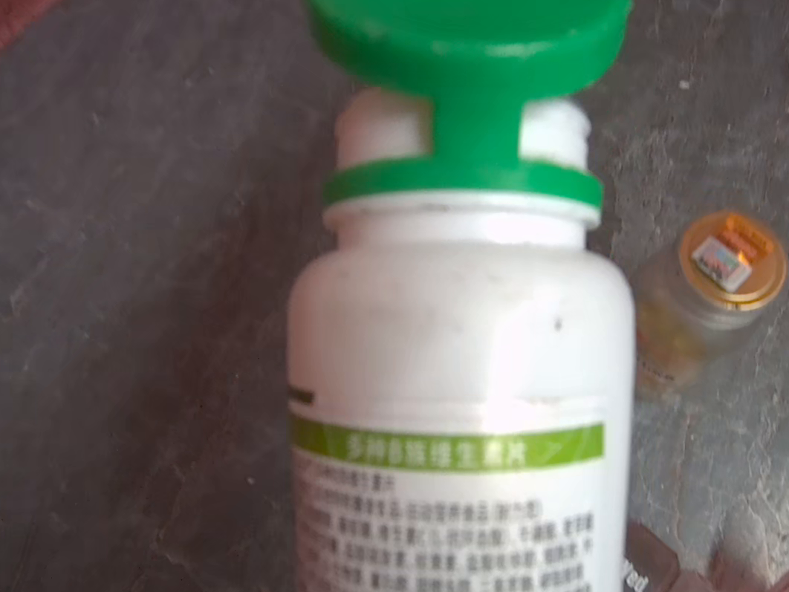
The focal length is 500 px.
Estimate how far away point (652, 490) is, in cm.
24.5
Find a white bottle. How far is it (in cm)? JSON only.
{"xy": [461, 321], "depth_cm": 5.5}
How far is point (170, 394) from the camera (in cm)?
27.2
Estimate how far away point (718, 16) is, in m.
0.346
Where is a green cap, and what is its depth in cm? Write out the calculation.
Location: (472, 10)
Edges: (329, 56), (613, 60)
Size in the image = √((613 − 329)² + (60 − 56)²) = 284 px
Physical size ≈ 3.3 cm
Depth = focal length × physical size / size in the image = 500 × 3.3 / 284 = 5.8 cm
